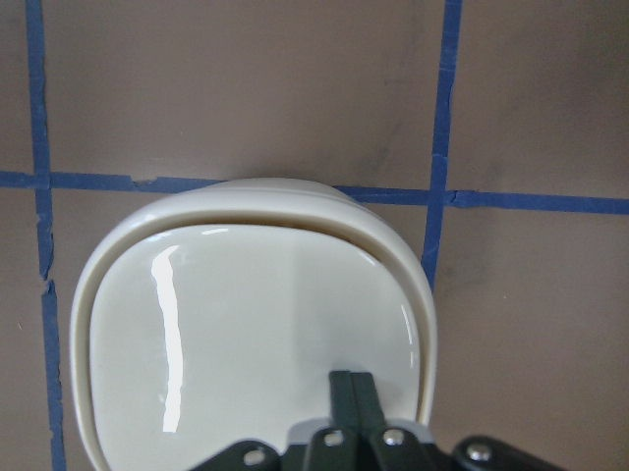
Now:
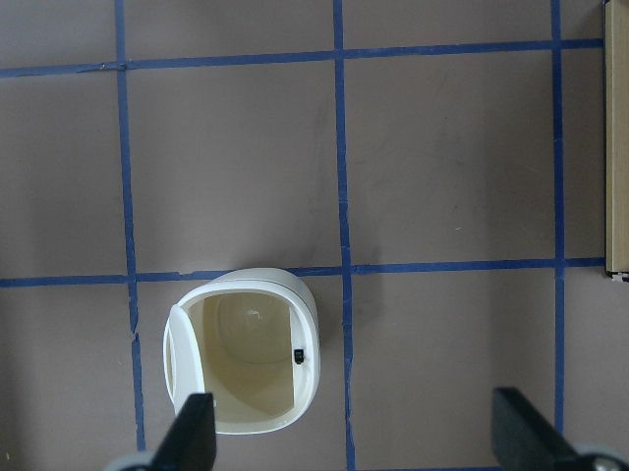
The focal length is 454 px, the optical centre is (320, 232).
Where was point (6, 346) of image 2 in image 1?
out of view
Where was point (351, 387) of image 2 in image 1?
hidden
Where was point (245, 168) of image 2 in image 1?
out of view
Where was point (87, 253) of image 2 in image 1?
out of view
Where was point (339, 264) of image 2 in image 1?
[425, 186]
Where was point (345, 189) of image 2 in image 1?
[454, 46]
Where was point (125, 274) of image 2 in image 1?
[30, 172]
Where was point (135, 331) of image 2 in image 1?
[48, 276]
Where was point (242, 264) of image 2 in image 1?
[250, 170]
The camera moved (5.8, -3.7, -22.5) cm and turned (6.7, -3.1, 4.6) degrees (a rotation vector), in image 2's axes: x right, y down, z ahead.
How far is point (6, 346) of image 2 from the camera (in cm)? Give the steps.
Same point in image 1: out of view, so can't triangulate
Depth by eye ≈ 52.3 cm
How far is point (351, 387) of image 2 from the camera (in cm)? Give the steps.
Same point in image 1: hidden, so can't triangulate
Depth by eye ≈ 51.1 cm
